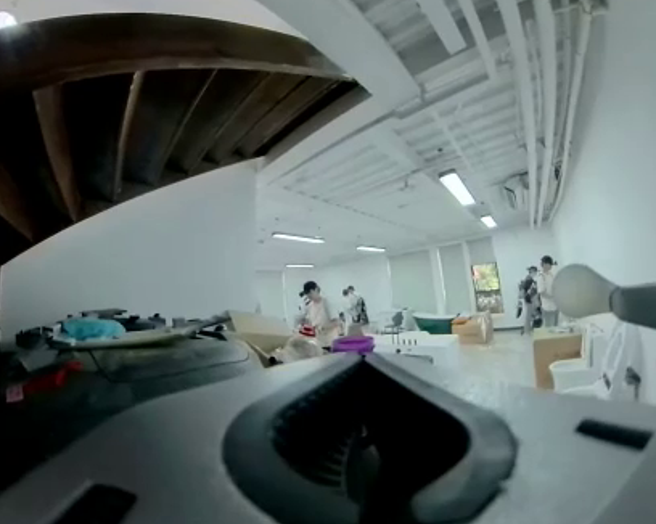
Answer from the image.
Input: Which of point 563,111 and the tub @ 354,344 is at the front, depth-wise?
Options: the tub @ 354,344 | point 563,111
Output: the tub @ 354,344
Input: Check if point 357,34 is closer to camera than point 352,275.
Options: No | Yes
Output: Yes
Input: Looking at this photo, what's the depth of point 245,212?
Options: 134 centimeters | 324 centimeters | 209 centimeters | 86 centimeters
Output: 209 centimeters
Input: From where this photo was taken, how far away is point 396,278?
Options: 327 centimeters | 594 centimeters
Output: 594 centimeters
Input: I'm wondering how far the tub @ 354,344 is from point 396,278.
Options: 535 centimeters | 868 centimeters
Output: 535 centimeters
Input: Could you work out the distance between point 245,212 and point 352,275?
Options: 667 centimeters | 433 centimeters
Output: 433 centimeters
Input: What depth does the camera see point 497,184 at?
Options: 195 centimeters | 455 centimeters | 298 centimeters
Output: 298 centimeters
Input: the depth at point 478,28?
Options: 16 centimeters | 66 centimeters | 32 centimeters
Output: 66 centimeters
